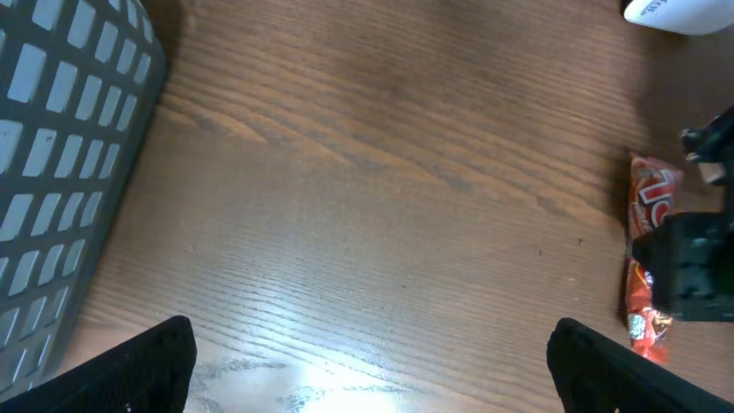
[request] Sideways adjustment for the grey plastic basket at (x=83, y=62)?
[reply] 16 cm to the left
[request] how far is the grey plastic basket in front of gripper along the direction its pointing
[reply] 15 cm
